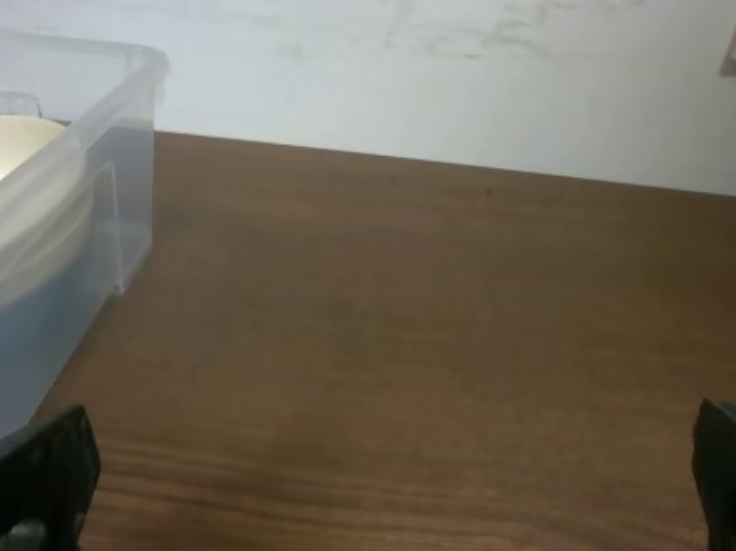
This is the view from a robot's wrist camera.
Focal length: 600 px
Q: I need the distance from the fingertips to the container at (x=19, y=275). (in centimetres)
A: 22.9 cm
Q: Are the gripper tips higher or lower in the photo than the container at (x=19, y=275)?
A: lower
